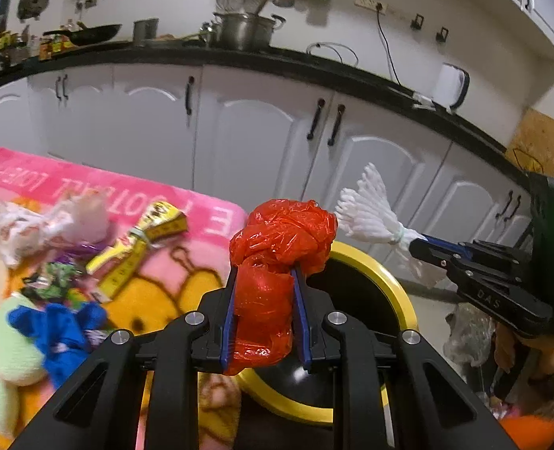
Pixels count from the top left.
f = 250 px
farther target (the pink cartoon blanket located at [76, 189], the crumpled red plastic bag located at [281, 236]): pink cartoon blanket
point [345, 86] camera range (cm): 55
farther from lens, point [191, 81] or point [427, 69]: point [427, 69]
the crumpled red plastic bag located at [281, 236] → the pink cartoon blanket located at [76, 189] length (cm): 34
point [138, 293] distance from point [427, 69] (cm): 136
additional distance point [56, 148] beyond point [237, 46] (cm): 12
